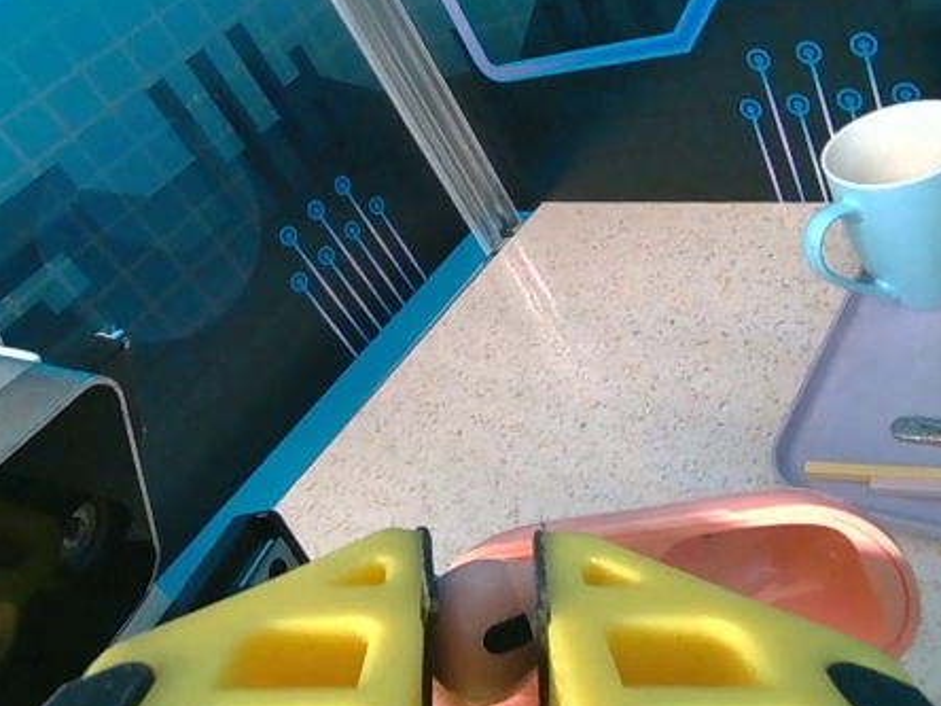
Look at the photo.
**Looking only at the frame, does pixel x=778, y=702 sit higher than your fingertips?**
no

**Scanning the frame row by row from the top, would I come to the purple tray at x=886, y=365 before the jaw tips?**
yes

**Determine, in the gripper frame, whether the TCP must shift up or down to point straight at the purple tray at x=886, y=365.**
down

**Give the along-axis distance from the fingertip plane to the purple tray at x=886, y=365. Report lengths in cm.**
approximately 33.4 cm

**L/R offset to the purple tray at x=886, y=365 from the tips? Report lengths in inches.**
9.2 in to the right

